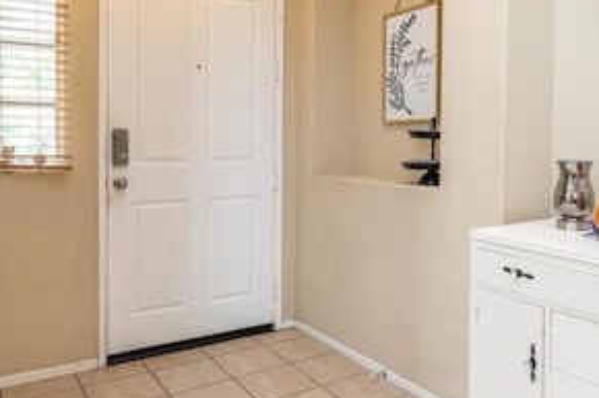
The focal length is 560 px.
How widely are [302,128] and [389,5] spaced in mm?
904

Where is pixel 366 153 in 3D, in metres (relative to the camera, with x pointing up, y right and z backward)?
(0.28, 0.42, -3.32)

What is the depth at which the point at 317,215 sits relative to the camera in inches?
131

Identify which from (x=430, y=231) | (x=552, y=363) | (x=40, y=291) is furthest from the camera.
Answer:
(x=40, y=291)

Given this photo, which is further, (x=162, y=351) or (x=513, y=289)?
(x=162, y=351)

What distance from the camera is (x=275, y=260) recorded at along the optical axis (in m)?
3.49

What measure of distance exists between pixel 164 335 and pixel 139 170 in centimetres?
91

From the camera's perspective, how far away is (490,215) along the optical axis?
2144 mm

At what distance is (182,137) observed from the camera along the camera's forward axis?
10.3ft

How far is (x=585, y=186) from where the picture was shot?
6.08 ft

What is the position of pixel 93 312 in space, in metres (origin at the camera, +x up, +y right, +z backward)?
(-0.56, -1.02, -3.03)

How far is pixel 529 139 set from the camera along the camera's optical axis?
211cm

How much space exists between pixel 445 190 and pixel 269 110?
1.38m

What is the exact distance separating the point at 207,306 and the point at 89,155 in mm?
1057

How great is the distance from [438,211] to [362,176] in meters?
0.94

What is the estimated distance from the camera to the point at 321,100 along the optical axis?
3.33m

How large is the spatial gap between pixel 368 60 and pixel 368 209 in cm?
96

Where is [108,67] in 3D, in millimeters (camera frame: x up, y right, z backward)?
(681, -948, -2904)

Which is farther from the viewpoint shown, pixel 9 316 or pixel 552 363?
pixel 9 316

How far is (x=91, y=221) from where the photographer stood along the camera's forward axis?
9.74 ft

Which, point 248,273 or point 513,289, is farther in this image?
point 248,273

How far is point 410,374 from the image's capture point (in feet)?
8.68

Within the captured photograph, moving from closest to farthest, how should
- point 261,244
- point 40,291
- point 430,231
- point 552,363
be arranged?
1. point 552,363
2. point 430,231
3. point 40,291
4. point 261,244
